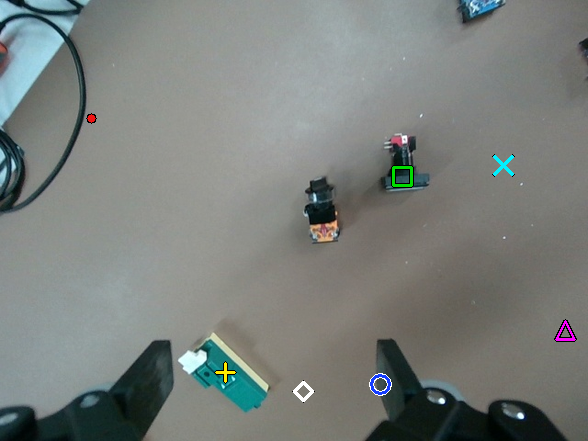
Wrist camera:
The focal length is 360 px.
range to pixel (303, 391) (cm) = 53.2
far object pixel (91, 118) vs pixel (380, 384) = pixel (91, 118)
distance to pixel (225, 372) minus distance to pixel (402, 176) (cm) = 8.3
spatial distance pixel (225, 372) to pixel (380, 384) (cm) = 39.6
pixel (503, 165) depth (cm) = 41.4
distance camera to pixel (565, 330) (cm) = 46.0
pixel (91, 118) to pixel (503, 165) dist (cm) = 51.4
